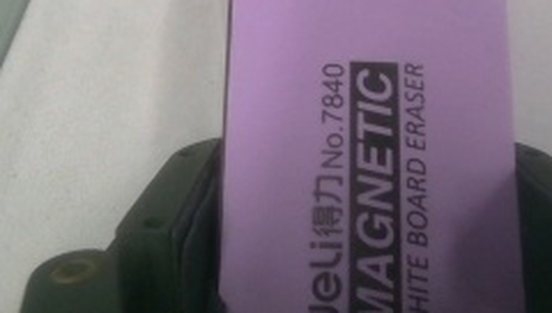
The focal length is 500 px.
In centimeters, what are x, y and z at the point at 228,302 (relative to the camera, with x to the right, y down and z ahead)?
(-0.7, 2.1, 7.2)

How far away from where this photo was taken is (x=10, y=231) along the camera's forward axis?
0.110m

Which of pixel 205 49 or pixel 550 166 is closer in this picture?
pixel 550 166

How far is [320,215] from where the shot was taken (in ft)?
0.240

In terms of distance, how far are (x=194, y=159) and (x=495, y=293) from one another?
5.2 centimetres

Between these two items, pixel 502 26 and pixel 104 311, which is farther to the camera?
pixel 502 26

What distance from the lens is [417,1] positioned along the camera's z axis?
0.078 m

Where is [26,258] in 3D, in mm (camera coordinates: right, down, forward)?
(-52, 22, 109)

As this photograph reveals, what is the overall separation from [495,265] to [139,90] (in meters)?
0.082

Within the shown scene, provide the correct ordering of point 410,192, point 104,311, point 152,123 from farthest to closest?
point 152,123, point 410,192, point 104,311

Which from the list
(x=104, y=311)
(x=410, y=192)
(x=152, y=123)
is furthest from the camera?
(x=152, y=123)

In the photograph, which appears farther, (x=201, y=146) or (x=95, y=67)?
(x=95, y=67)

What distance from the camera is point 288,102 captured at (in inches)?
2.99

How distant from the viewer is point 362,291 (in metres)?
0.071

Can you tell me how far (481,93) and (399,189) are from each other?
0.021 metres

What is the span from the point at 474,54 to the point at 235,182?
1.68 inches

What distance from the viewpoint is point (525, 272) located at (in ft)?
0.245

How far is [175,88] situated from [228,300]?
0.058m

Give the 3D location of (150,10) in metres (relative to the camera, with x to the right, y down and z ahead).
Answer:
(-0.029, -0.034, 0.118)

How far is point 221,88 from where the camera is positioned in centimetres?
11.5

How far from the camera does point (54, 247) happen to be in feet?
0.358

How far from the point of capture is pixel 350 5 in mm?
78

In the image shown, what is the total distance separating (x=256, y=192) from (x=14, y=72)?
73 mm
